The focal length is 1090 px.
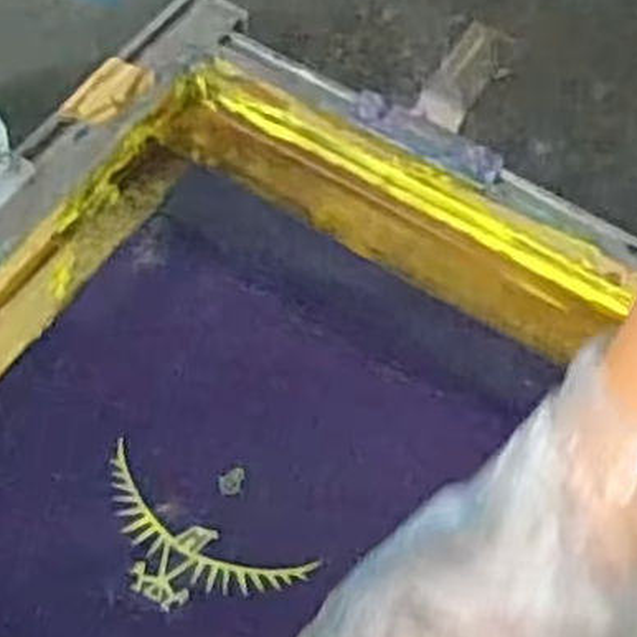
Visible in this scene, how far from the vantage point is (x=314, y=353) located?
1.730 feet

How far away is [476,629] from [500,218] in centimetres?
25.6

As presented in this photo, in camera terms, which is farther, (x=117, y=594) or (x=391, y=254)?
(x=391, y=254)

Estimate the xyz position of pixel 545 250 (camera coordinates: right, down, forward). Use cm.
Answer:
(11.3, -3.4, 54.6)

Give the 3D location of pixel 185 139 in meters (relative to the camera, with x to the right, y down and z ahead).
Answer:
(-0.072, -0.097, 0.597)

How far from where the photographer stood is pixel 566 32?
166.7 centimetres

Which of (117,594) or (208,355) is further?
(208,355)

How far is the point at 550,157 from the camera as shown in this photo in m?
1.601

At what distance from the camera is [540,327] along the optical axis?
1.781 ft

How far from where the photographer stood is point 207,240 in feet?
1.843

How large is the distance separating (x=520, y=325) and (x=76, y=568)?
9.63 inches

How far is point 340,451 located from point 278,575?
6.8 centimetres

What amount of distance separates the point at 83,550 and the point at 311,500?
101 millimetres

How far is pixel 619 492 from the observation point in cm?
34.2

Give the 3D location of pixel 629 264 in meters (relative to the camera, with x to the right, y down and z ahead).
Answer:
(0.153, -0.026, 0.540)

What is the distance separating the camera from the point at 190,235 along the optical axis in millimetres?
561

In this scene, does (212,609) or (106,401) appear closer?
(212,609)

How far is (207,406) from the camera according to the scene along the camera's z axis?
1.656ft

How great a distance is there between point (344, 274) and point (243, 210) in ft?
0.214

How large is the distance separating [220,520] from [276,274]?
0.139 meters

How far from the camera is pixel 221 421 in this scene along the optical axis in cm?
50.1

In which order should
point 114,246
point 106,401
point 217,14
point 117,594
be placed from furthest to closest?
point 217,14, point 114,246, point 106,401, point 117,594

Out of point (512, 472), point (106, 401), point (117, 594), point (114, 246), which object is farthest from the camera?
point (114, 246)
